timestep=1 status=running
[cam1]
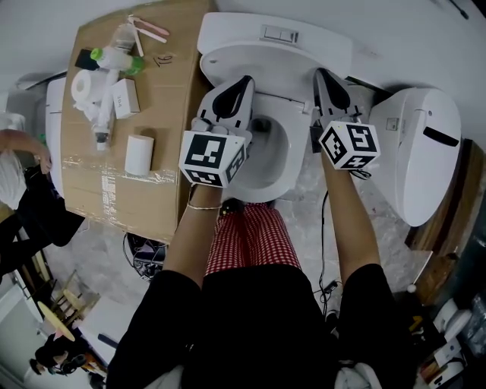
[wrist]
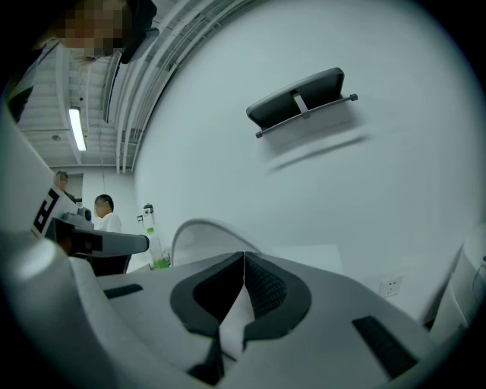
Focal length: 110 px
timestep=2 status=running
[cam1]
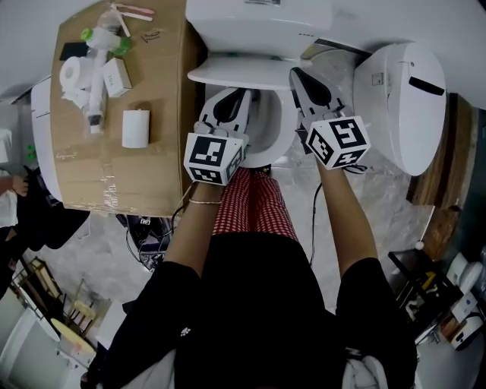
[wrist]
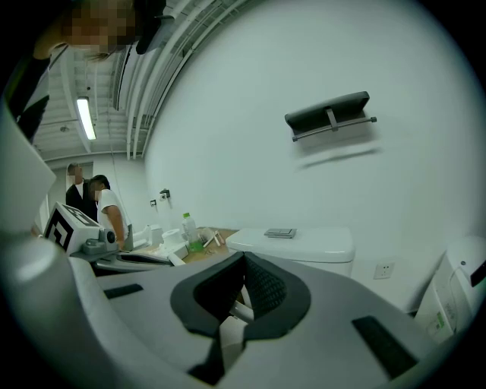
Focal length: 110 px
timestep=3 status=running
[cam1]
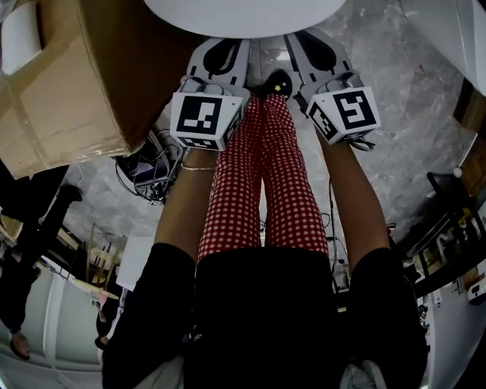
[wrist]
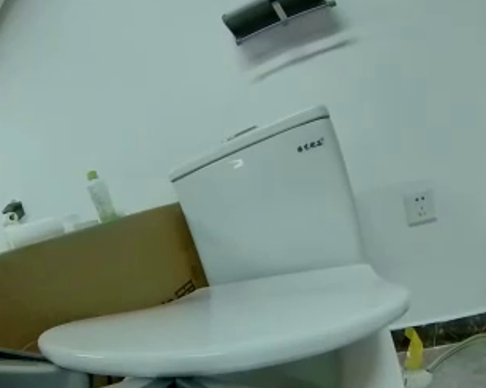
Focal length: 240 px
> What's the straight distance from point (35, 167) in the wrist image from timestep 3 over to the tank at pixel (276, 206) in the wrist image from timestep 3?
It comes to 54.1 inches.
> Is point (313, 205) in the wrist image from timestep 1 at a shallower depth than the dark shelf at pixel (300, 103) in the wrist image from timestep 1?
nope
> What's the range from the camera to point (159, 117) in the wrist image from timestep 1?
I'd estimate 42.5 inches.
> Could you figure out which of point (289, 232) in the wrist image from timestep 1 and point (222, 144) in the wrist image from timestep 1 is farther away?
Point (222, 144) in the wrist image from timestep 1, I'd say.
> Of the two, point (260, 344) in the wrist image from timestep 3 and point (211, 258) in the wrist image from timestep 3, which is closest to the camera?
Point (260, 344) in the wrist image from timestep 3 is the nearer one.
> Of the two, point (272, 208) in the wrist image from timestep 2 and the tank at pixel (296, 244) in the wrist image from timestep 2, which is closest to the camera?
Should be the tank at pixel (296, 244) in the wrist image from timestep 2.
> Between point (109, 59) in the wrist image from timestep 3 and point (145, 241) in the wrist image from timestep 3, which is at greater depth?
I'd go with point (109, 59) in the wrist image from timestep 3.
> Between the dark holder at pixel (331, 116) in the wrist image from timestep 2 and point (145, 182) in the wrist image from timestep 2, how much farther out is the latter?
That's about 95.1 inches.
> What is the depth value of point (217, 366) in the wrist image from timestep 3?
Approximately 3.2 inches.
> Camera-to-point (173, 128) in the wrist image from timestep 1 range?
About 30.8 inches.
